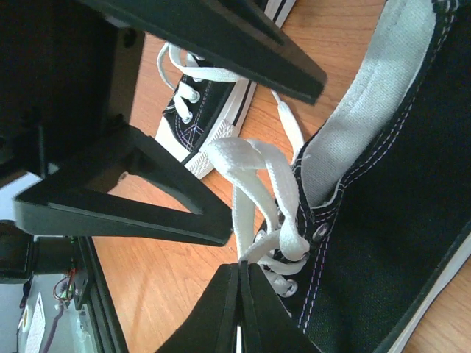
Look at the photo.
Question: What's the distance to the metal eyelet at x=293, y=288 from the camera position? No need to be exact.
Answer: About 13 centimetres from the camera.

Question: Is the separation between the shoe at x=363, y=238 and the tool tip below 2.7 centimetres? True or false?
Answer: false

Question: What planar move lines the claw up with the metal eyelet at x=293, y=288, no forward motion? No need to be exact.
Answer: 3 centimetres right and 3 centimetres down in the gripper's own frame.

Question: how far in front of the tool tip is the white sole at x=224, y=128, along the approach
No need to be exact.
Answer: Around 15 centimetres forward.

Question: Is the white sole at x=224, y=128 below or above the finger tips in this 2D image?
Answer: In the 2D image, the white sole at x=224, y=128 is above the finger tips.

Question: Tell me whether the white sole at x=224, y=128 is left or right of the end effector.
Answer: Left.

